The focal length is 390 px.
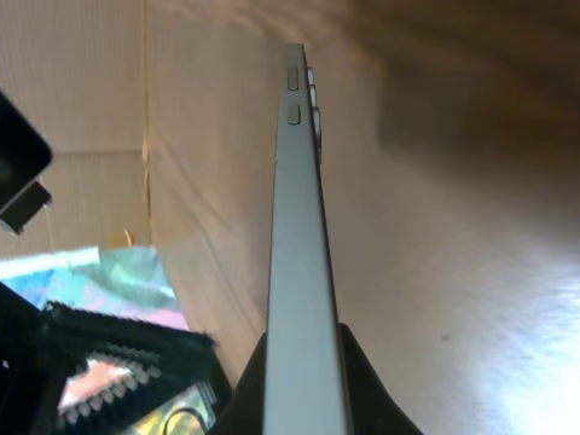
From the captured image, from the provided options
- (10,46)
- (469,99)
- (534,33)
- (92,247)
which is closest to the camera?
(534,33)

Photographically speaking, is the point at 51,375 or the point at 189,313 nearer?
the point at 51,375

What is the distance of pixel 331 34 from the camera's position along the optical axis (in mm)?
216

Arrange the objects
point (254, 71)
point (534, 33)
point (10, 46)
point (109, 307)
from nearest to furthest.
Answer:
point (534, 33), point (254, 71), point (10, 46), point (109, 307)

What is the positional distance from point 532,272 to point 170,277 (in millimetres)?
629

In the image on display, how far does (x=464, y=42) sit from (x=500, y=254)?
0.081 metres

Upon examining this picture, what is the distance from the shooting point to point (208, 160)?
0.428m

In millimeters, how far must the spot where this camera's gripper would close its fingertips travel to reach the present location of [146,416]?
56

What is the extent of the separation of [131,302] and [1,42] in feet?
1.815

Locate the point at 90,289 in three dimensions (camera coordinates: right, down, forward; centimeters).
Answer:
(-41.8, 15.0, 82.1)

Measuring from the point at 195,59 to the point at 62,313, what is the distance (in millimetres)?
350

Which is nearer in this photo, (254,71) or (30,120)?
(254,71)

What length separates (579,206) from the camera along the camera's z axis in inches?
4.70

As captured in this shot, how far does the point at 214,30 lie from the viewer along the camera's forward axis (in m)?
0.370

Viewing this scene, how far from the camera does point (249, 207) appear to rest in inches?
13.59

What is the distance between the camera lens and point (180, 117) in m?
0.507

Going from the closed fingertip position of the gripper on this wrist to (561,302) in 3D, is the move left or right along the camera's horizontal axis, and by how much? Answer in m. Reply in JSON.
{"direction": "right", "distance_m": 0.088}

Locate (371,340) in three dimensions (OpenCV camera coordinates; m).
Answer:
(0.045, 0.068, 0.216)

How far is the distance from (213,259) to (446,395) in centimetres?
32.8

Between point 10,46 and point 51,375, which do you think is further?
point 10,46

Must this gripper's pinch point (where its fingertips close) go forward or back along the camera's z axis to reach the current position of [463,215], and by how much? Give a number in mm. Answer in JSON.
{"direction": "forward", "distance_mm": 61}

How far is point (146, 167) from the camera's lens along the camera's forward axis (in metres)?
0.752

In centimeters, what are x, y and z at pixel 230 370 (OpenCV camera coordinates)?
(-7.0, 17.8, 45.7)

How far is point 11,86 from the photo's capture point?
0.593 meters

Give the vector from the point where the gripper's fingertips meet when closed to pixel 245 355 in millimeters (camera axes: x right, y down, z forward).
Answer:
(-46, 107, 306)

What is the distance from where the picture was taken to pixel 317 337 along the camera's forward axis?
64 mm

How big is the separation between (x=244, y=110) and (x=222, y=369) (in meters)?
0.316
